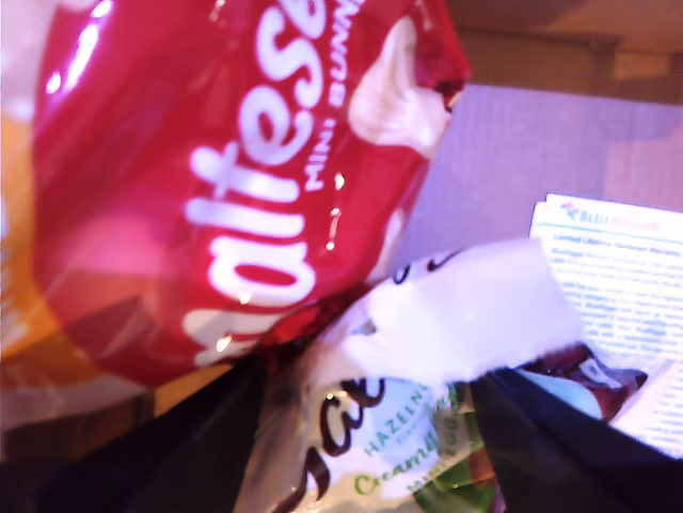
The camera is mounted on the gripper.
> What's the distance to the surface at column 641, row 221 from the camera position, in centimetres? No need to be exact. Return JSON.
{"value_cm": 16}
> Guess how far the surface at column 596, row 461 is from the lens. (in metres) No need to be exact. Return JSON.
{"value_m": 0.08}
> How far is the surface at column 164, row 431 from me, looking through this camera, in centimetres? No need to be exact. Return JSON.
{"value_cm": 9}
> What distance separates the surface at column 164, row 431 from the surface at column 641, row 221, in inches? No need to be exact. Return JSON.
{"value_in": 6}
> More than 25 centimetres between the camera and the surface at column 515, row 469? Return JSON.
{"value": false}
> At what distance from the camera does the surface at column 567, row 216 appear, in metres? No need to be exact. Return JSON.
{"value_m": 0.16}
